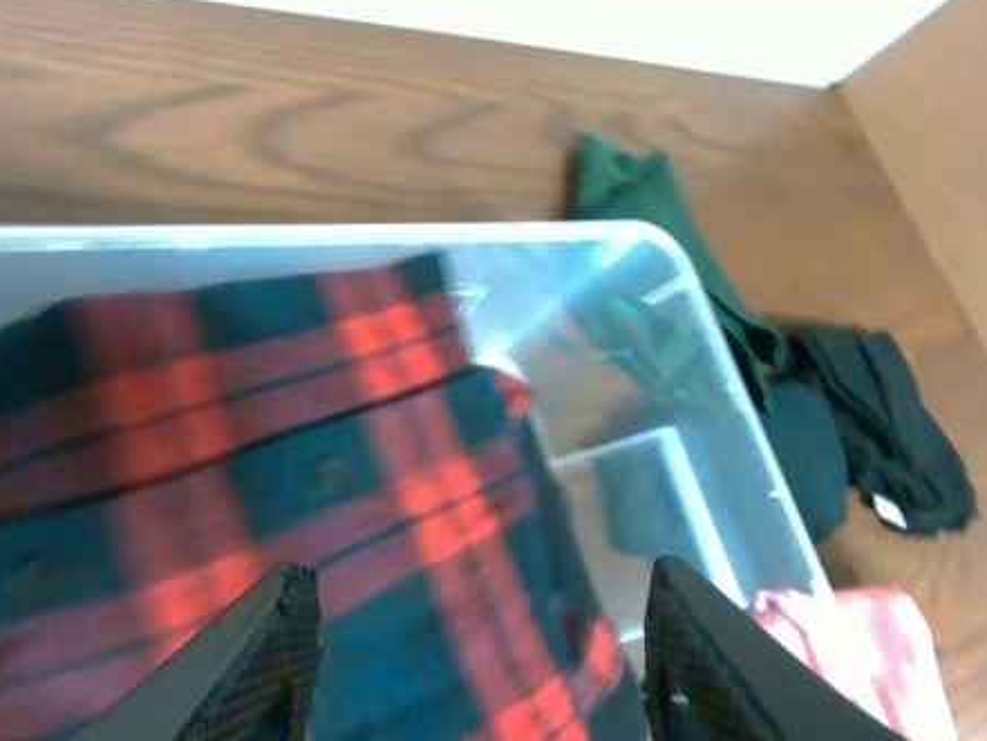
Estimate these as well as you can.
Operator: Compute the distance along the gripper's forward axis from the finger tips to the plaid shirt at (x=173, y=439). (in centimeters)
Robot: Close to 10.2 centimeters.
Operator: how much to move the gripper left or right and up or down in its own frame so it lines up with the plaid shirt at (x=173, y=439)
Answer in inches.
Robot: You'd move 3.2 inches to the left and 1.8 inches down.
